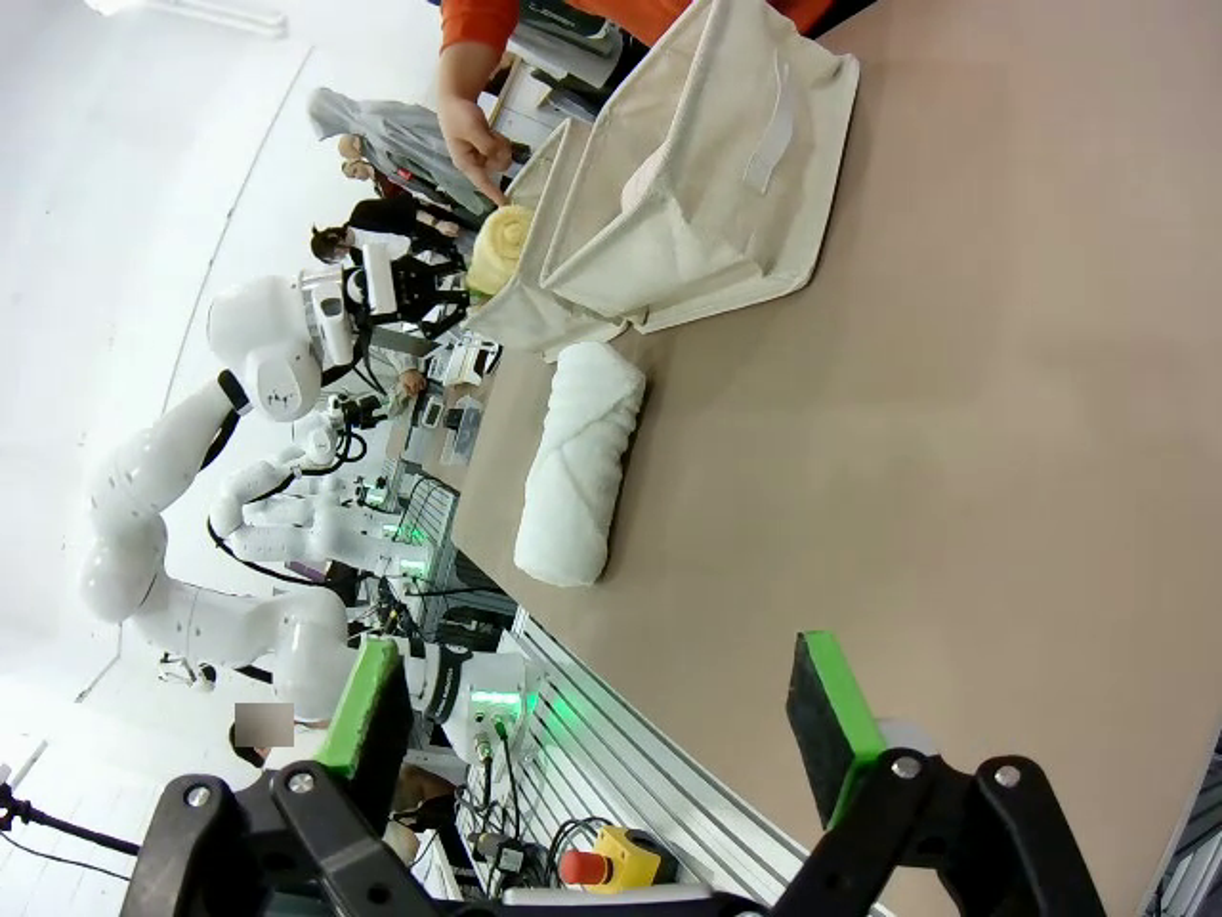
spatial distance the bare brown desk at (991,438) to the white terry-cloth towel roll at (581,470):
36 cm.
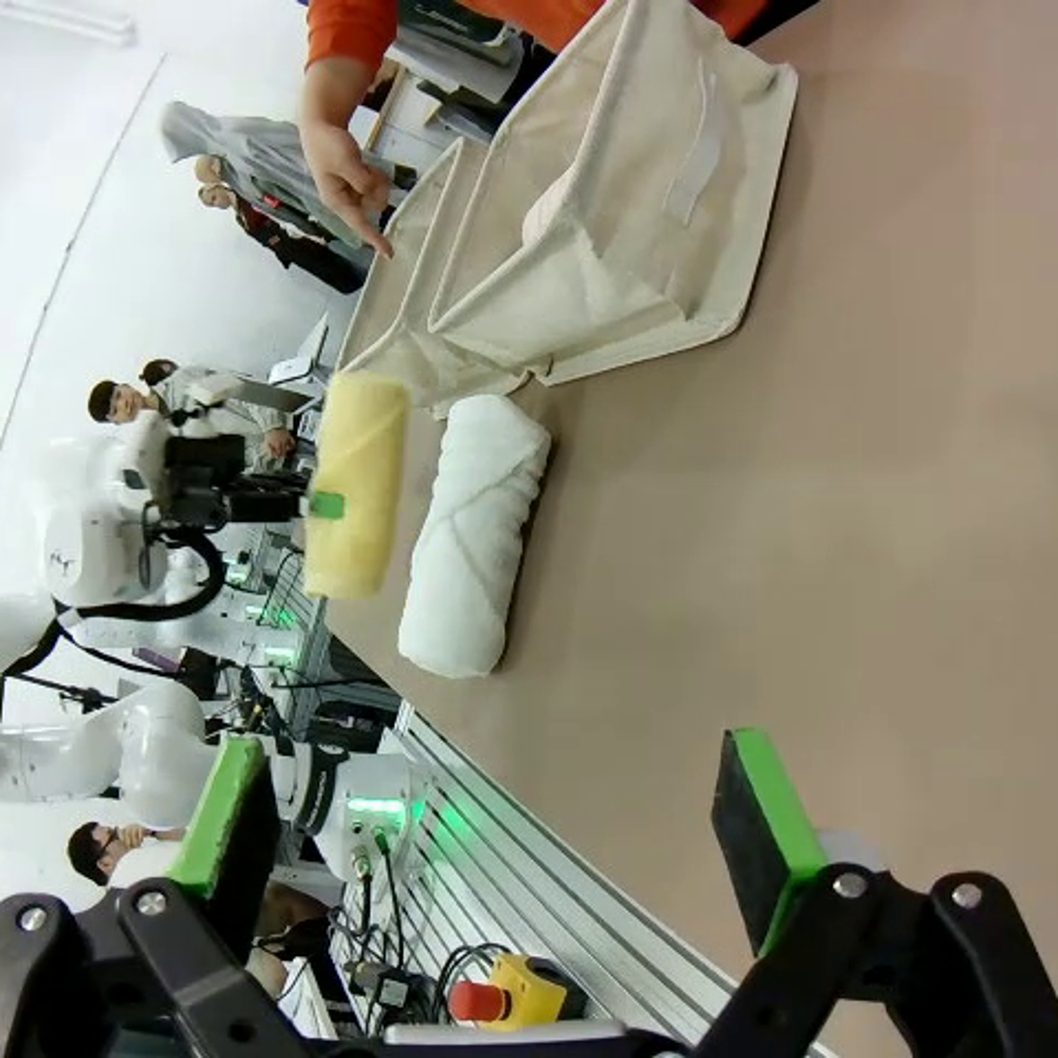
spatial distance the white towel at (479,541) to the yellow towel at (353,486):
19 cm.
